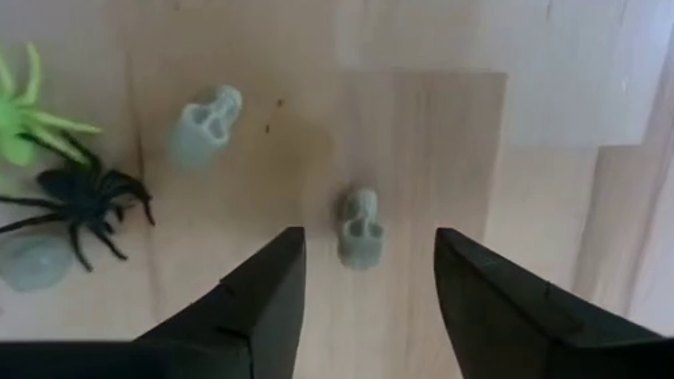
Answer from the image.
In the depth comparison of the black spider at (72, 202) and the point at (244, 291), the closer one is the point at (244, 291).
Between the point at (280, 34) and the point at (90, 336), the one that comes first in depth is the point at (280, 34).
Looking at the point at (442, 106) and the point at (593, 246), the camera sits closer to the point at (442, 106).
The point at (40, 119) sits 3.6 inches from the camera.
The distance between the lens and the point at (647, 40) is 4.2 inches.
